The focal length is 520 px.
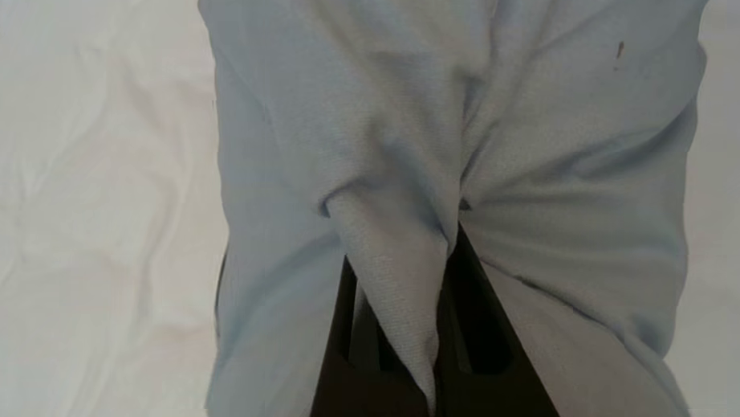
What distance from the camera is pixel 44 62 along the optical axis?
698 millimetres

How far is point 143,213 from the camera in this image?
570 millimetres

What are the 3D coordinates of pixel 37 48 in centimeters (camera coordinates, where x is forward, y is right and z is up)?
(71.0, -45.6, 21.8)

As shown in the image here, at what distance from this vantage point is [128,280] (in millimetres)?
551

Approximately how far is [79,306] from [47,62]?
0.349 m

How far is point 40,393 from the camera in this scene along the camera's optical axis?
547 millimetres

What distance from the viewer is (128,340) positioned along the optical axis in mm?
529

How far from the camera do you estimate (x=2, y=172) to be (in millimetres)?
666

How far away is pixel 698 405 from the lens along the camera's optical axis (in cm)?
36.0

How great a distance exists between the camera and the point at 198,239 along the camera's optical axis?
0.536 metres

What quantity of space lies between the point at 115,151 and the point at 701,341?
0.617m

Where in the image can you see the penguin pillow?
(416,148)

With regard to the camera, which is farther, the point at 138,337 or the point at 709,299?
the point at 138,337

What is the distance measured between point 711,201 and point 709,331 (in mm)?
99

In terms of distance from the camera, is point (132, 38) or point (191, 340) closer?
point (191, 340)

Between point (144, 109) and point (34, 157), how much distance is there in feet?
0.567

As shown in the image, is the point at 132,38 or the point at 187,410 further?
the point at 132,38

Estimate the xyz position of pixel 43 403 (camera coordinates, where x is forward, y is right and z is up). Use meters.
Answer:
(0.542, -0.355, -0.211)
